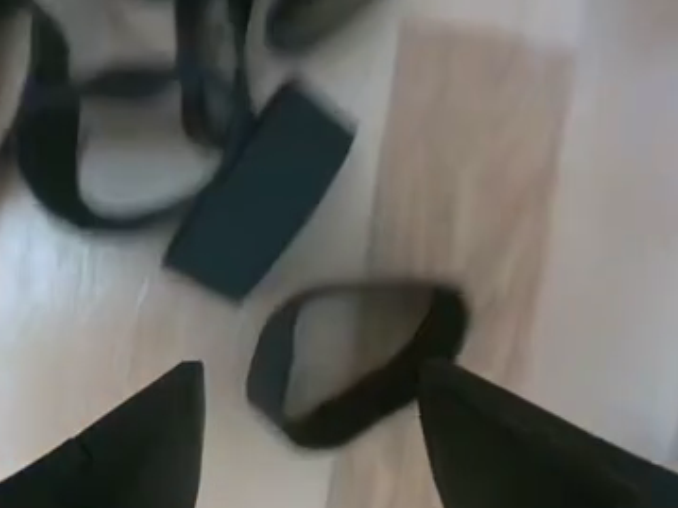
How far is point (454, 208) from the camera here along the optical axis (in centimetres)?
15.7

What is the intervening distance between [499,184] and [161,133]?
84 mm

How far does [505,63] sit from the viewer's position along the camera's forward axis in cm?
16.0

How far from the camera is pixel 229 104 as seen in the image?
0.14m

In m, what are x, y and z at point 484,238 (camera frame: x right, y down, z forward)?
(0.036, -0.004, 0.159)

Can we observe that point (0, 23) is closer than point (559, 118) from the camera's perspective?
Yes

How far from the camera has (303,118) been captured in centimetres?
12.8

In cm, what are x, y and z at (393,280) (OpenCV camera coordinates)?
(1.3, 0.7, 15.4)

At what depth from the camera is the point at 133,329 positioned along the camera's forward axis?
0.460 ft

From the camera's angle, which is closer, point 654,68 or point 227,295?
point 227,295

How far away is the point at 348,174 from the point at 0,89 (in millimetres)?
84

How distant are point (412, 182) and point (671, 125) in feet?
0.23

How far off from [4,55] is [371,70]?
0.09 m

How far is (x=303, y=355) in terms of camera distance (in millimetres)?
149

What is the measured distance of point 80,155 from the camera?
137 millimetres

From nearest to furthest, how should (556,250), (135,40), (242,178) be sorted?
(242,178)
(135,40)
(556,250)

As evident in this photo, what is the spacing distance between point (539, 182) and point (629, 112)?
0.099 feet

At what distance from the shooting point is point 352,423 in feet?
0.50

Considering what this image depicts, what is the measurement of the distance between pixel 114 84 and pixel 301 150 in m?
0.05

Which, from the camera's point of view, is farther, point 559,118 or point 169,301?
point 559,118

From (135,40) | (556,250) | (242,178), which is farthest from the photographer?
(556,250)

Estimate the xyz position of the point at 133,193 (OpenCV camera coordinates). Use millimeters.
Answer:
(-49, -14, 140)

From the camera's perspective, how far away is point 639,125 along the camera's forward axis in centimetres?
16.8
